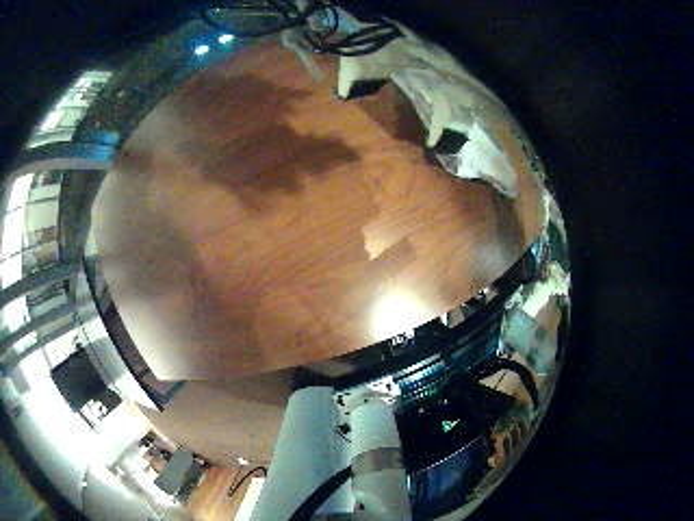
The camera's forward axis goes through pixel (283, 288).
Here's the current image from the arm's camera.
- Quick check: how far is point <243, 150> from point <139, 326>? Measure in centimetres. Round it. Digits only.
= 43
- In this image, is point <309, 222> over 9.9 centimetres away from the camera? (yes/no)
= Yes
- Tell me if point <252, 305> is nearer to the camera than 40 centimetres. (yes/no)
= Yes
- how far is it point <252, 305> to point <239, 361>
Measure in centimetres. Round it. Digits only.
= 11
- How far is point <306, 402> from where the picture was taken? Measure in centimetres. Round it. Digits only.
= 91
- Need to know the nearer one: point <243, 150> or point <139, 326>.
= point <243, 150>
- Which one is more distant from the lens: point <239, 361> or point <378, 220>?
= point <239, 361>
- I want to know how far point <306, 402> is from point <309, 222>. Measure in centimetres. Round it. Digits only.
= 110
